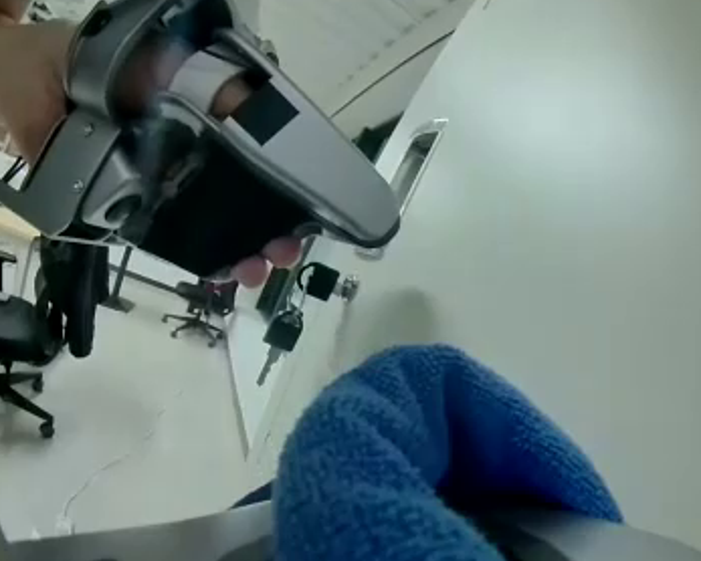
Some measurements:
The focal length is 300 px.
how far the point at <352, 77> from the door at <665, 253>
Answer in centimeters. 331.1 cm
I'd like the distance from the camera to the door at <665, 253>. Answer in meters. 0.061 m
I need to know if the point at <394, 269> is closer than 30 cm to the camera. Yes
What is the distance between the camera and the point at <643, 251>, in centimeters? 6.7 cm
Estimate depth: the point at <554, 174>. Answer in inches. 4.2 in
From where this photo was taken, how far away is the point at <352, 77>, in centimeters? 273.9 cm
